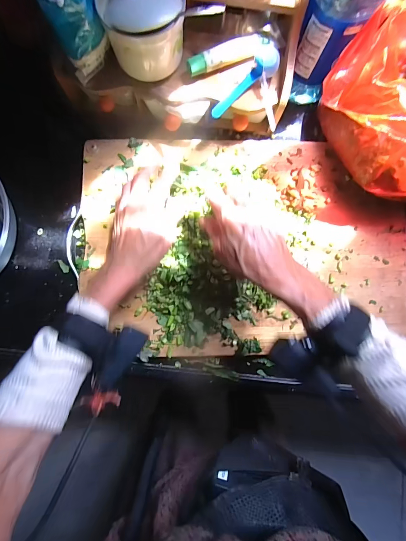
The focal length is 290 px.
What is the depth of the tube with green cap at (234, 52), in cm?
39.1
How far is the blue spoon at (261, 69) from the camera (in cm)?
39.5
